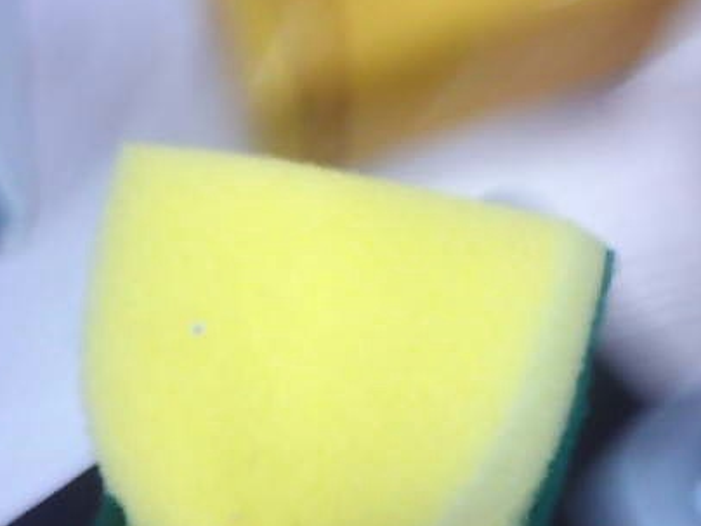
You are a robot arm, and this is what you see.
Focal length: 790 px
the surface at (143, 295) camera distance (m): 0.105
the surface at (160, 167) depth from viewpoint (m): 0.114
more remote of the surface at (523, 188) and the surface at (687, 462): surface at (523, 188)
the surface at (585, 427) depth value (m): 0.214
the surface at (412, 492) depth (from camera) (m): 0.093
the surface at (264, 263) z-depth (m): 0.105
